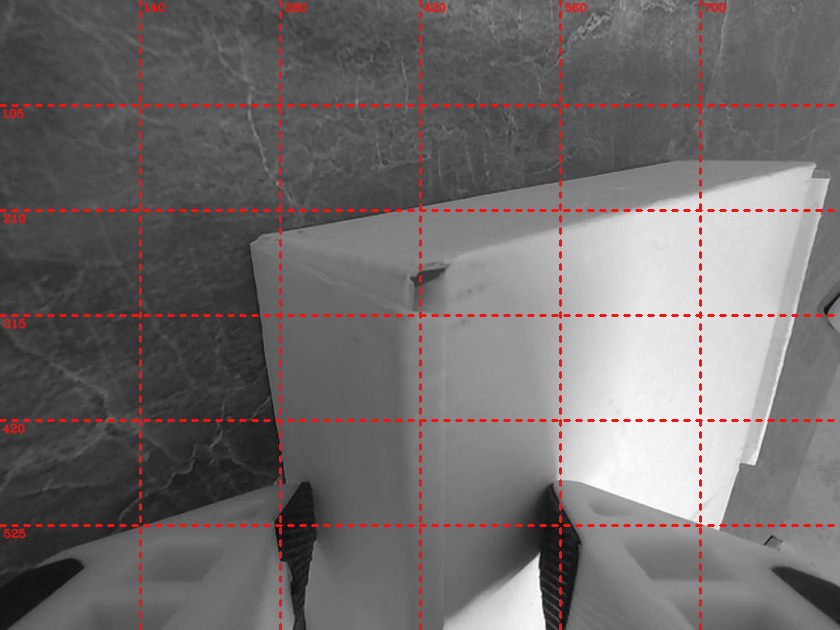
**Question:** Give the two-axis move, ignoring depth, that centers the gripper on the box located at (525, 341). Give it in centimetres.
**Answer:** Right by 1.5 centimeters, then up by 3.7 centimeters

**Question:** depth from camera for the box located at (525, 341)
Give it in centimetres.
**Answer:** 7.4 centimeters

